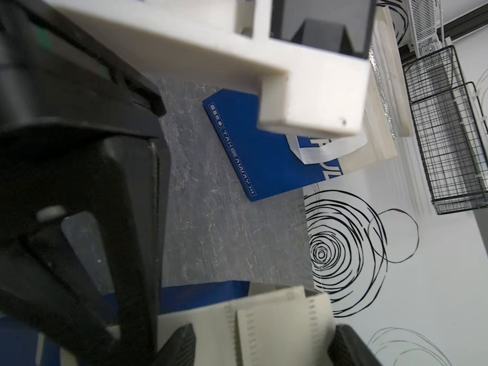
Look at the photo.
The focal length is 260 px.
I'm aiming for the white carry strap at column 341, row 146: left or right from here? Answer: right
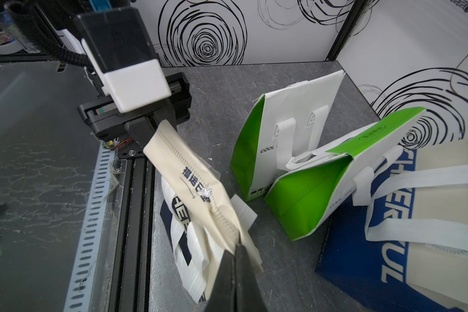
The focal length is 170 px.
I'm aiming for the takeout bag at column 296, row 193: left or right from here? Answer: right
